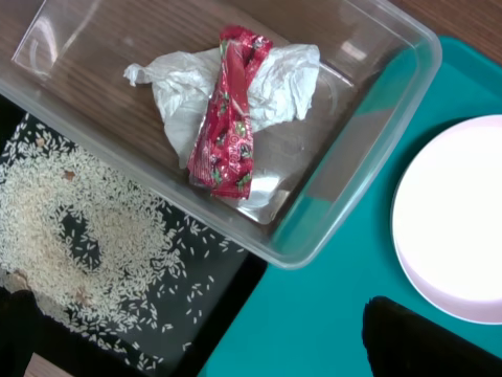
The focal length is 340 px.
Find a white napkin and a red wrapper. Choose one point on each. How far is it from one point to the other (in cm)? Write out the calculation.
White napkin: pixel (182, 73), depth ≈ 26.0 cm
Red wrapper: pixel (221, 156), depth ≈ 26.7 cm
Difference in the image plane ≈ 6.9 cm
Depth difference = 26.7 - 26.0 = 0.7 cm
Distance = sqrt(difference in the image plane^2 + depth difference^2) = sqrt(6.9^2 + 0.7^2) = 6.9 cm
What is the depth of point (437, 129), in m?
0.318
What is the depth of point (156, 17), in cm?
31.3
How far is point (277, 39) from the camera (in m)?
0.313
